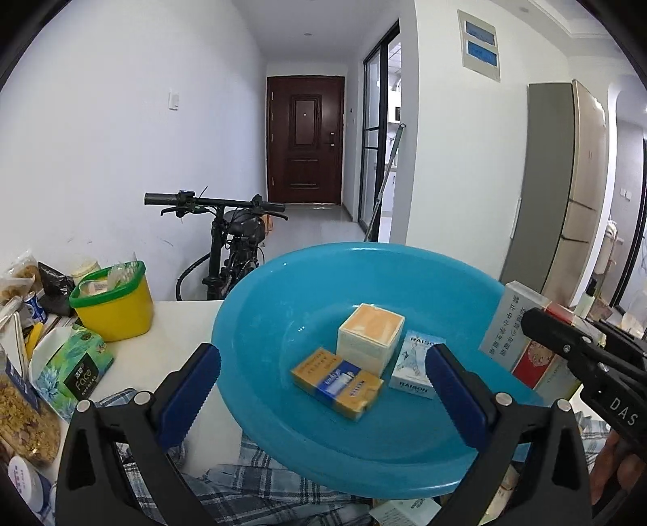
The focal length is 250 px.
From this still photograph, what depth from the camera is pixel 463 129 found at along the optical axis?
114.0cm

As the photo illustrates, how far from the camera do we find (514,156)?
120.0cm

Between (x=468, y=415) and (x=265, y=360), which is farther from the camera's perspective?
(x=265, y=360)

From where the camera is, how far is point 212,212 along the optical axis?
2.135ft

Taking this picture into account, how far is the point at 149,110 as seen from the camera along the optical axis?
64.8 cm

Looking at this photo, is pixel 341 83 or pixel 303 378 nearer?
pixel 303 378

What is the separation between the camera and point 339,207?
12.994 ft

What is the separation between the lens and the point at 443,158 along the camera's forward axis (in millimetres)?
1236

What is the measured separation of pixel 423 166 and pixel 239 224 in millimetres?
1063

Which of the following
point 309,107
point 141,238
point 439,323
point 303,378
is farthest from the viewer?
point 309,107

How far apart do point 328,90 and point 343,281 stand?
12.941 ft

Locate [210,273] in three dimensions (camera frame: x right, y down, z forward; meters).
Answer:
(-0.370, -0.001, 0.762)

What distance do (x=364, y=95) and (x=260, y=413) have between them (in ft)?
10.67

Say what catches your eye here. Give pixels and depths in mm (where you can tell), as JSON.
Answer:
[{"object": "bicycle", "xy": [235, 239], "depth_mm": 1191}, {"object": "checked cloth", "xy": [227, 486]}, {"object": "cream box", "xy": [370, 338], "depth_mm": 248}, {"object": "pale blue RAISON pack", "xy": [417, 364], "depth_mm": 254}, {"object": "green Face tissue pack", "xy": [73, 364]}, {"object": "blue basin", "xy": [283, 291], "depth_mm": 302}]

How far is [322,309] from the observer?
1.123ft

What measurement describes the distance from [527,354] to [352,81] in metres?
3.70

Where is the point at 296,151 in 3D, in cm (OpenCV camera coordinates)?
(-42.2, -191.3, 355.5)

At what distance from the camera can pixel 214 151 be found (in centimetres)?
145.6
